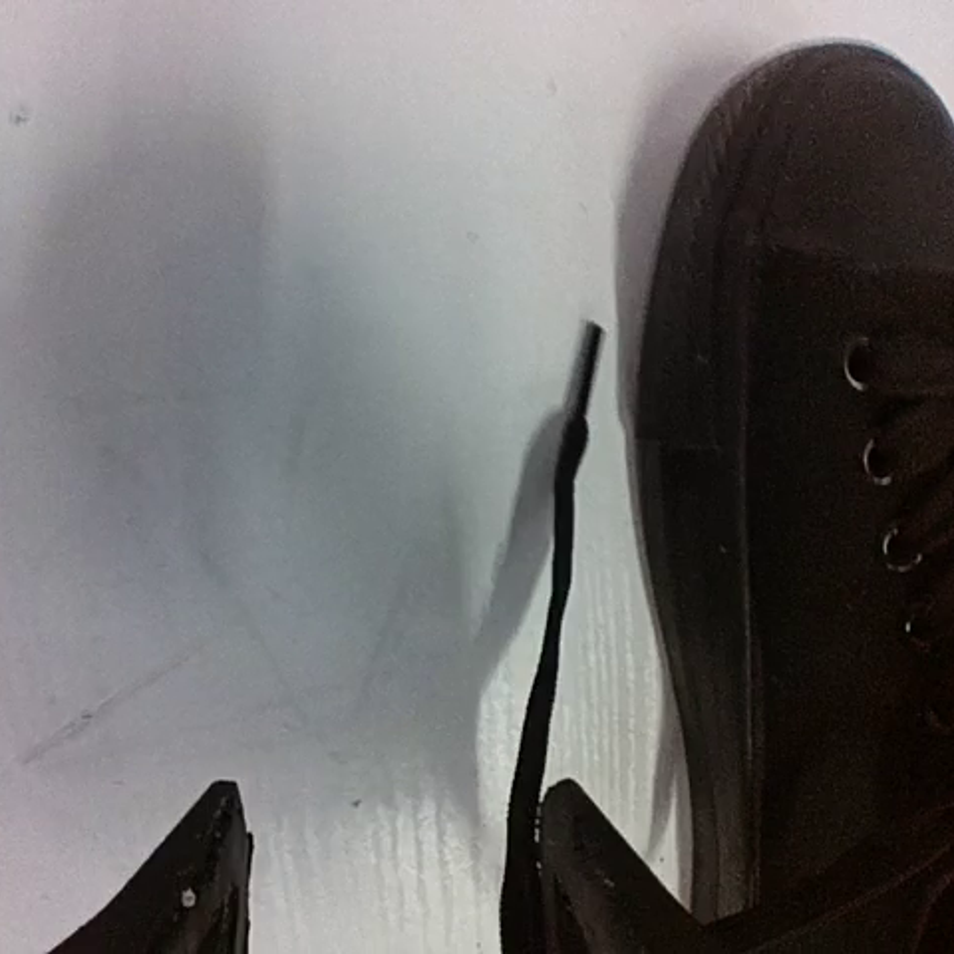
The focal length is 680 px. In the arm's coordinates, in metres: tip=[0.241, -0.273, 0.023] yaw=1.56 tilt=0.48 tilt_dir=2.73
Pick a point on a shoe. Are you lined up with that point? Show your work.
Shoe: at (837, 456)
Where the gripper would land: (376, 740)
Gap right in the image ≈ 0.071 m
Gap up in the image ≈ 0.053 m
Image right, in the arm's axes = (cos(yaw), sin(yaw)) = (cos(1.56), sin(1.56)) = (0.011, 1.000)
Image up, in the arm's axes = (-sin(yaw), cos(yaw)) = (-1.000, 0.011)
Move = gap right · image right + gap up · image up = 0.071 · (0.011, 1.000) + 0.053 · (-1.000, 0.011) = (-0.052, 0.072) m
Goal = tip + move = (0.241, -0.273) + (-0.052, 0.072) = (0.189, -0.201) m
Distance to move = √((-0.052)² + 0.072²) = 0.089 m
Lined up (within 0.02 m)? 0.089 ≥ 0.02, so no
